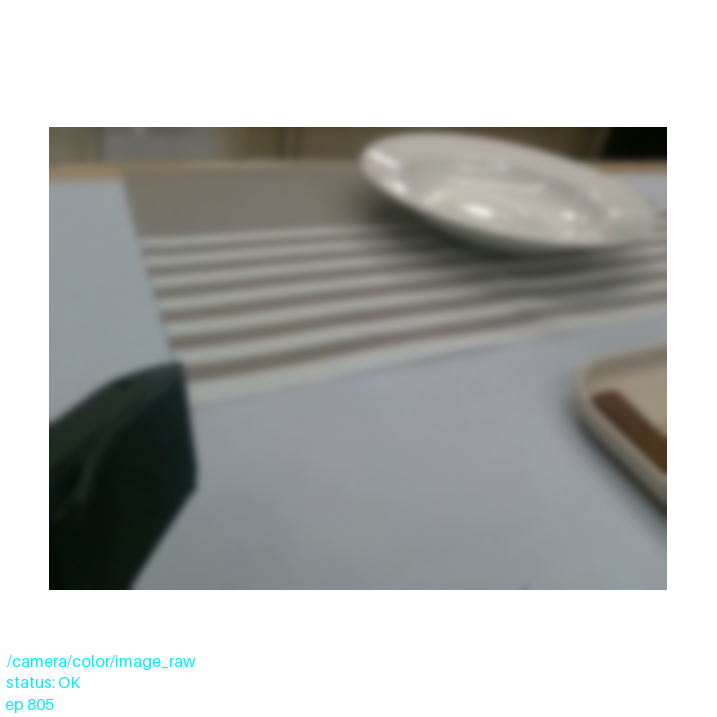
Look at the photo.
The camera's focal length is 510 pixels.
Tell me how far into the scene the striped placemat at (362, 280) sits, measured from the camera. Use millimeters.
roughly 295 mm
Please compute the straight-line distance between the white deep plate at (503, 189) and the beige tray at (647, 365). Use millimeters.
roughly 227 mm
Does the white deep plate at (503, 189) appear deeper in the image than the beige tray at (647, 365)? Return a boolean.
true
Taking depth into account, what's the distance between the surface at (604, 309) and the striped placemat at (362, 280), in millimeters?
roughly 149 mm
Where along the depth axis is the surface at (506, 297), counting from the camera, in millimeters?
roughly 299 mm
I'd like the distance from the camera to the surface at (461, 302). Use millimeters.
roughly 288 mm
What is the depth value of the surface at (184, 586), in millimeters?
roughly 149 mm
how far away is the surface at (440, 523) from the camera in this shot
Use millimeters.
roughly 171 mm
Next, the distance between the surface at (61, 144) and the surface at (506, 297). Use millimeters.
roughly 2669 mm
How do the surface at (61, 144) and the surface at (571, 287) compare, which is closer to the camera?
the surface at (571, 287)
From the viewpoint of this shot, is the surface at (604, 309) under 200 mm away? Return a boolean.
false
